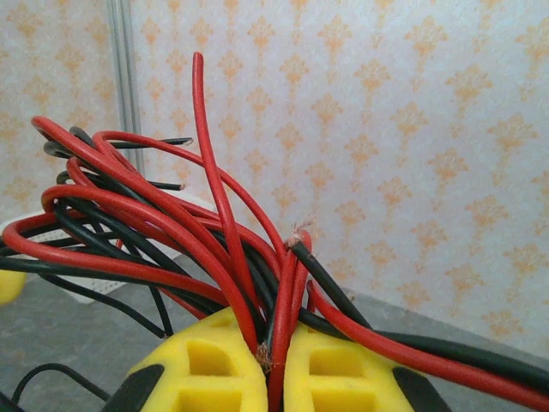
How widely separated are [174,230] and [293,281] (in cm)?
3.2

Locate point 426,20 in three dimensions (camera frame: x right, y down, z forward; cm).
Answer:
(21.8, -26.7, 48.6)

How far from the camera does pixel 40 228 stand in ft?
0.320

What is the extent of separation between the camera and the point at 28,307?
1.889ft

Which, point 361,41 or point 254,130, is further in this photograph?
point 254,130

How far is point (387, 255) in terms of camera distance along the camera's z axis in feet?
2.053

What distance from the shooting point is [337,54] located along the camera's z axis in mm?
562

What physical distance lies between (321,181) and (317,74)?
7.66 inches

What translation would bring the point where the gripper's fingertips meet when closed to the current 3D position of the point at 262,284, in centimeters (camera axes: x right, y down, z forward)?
(-0.4, -1.3, -0.3)

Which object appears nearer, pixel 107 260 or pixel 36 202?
pixel 107 260

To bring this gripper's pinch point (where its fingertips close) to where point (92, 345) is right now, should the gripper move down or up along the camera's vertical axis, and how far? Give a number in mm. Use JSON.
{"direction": "down", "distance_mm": 183}

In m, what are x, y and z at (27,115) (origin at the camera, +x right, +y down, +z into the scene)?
(-0.486, -0.170, 0.643)

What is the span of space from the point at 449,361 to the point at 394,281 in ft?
2.012

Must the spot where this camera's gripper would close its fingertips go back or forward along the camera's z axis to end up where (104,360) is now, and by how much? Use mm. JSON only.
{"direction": "forward", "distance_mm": 393}

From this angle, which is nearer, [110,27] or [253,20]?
[253,20]

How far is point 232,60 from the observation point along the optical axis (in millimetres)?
663

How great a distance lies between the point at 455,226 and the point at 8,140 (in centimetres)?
82.2

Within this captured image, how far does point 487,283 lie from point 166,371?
0.624 metres

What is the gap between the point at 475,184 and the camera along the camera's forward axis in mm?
520

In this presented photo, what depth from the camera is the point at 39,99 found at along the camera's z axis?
25.75 inches

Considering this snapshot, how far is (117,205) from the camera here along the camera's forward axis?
8.7cm

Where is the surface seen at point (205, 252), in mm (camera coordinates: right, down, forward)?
(-17, 12, 81)

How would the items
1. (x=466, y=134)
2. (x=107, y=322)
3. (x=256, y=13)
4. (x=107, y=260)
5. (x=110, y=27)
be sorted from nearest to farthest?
(x=107, y=260), (x=466, y=134), (x=107, y=322), (x=256, y=13), (x=110, y=27)

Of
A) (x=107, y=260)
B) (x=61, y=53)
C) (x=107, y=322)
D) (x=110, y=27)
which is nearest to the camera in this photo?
(x=107, y=260)

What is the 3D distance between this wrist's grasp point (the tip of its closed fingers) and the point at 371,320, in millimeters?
562

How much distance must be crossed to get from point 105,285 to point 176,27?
1.756ft

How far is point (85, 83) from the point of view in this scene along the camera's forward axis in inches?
28.54
